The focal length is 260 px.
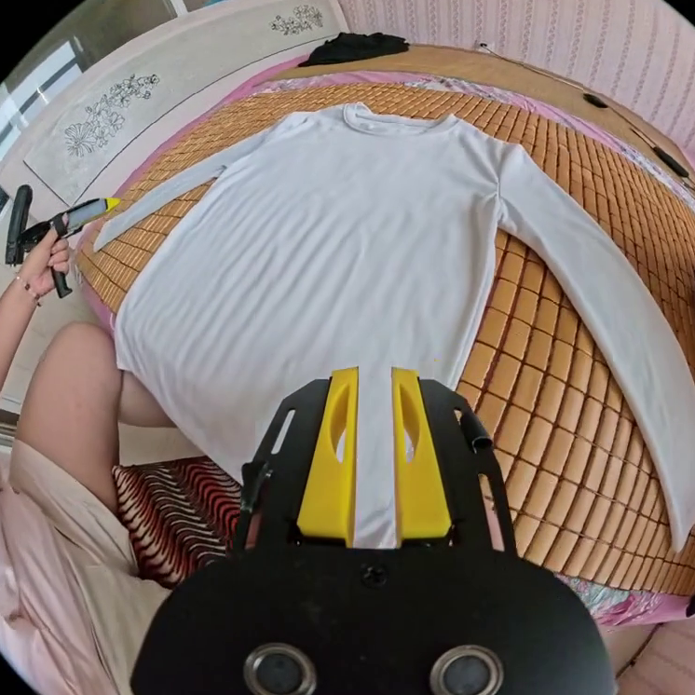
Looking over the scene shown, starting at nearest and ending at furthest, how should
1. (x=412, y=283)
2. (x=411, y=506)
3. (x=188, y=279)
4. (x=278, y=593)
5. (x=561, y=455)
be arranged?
(x=278, y=593) < (x=411, y=506) < (x=561, y=455) < (x=412, y=283) < (x=188, y=279)

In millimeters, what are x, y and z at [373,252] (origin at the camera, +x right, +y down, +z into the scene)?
(30, -117, 310)

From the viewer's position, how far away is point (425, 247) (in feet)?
0.990

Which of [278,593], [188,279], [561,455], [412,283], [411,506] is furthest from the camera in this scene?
[188,279]

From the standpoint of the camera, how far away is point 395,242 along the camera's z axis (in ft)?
1.023

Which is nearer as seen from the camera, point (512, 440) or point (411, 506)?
point (411, 506)

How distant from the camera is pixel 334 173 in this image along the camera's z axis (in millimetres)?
393

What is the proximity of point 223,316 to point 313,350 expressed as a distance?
139 millimetres

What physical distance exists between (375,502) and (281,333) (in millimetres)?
202

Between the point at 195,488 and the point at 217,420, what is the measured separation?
19.9 centimetres

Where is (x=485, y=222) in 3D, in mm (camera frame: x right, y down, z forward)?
(176, -168, 292)

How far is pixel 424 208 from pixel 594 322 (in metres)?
0.268

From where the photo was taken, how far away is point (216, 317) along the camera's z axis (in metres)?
0.320

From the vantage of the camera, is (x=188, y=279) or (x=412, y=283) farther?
(x=188, y=279)

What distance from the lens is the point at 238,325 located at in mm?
308

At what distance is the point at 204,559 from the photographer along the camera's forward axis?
0.834ft

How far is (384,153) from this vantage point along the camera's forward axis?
0.401 m

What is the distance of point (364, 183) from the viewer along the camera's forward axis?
37.0cm

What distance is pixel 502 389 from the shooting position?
0.226m

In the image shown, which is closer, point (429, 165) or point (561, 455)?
point (561, 455)

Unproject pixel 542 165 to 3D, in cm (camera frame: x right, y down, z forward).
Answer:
(35.7, -36.1, 34.0)

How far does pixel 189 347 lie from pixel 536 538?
457mm

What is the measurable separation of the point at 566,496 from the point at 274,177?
61.9 cm
